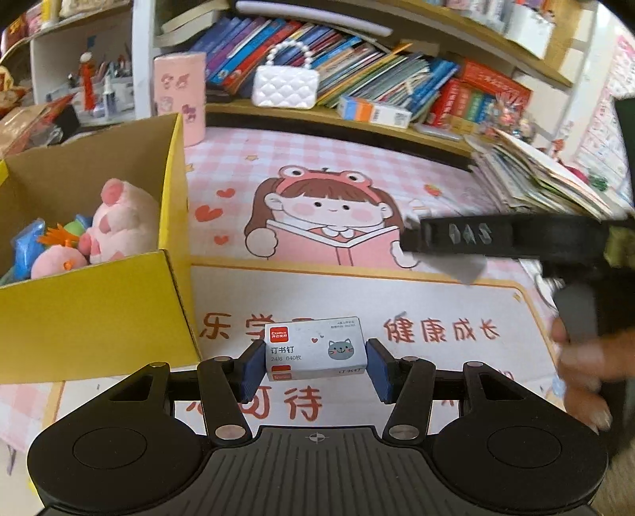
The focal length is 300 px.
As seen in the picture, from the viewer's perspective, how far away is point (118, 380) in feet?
0.60

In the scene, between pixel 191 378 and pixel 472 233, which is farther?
pixel 472 233

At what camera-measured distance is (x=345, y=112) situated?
20.90 inches

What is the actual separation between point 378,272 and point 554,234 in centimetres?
22.7

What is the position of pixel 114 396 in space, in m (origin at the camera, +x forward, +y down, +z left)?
(0.067, 0.036, 0.061)

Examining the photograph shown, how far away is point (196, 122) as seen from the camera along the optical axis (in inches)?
16.90

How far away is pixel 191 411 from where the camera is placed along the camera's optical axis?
0.18 metres

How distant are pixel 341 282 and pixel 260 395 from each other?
0.453 ft

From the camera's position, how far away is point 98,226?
0.20 m

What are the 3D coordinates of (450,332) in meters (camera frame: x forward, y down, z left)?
(0.275, 0.058, -0.132)

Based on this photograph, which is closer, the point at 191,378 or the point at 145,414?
the point at 145,414

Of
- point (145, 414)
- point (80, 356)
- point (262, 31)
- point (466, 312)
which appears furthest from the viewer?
point (262, 31)

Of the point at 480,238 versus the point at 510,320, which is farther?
the point at 510,320

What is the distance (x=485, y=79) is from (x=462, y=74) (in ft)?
0.22

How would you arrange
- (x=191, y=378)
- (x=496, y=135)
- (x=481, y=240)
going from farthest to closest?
1. (x=496, y=135)
2. (x=481, y=240)
3. (x=191, y=378)

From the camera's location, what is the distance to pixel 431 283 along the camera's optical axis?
1.042ft

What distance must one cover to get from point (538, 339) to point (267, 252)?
1.122 ft

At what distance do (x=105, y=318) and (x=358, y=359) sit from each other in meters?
0.14

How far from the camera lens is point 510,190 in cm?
42.6

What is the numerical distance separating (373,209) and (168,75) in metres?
0.39

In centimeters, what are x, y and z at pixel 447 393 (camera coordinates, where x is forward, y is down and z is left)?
(8.9, 4.1, -4.4)

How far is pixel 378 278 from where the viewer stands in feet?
1.01

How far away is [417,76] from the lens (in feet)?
1.72
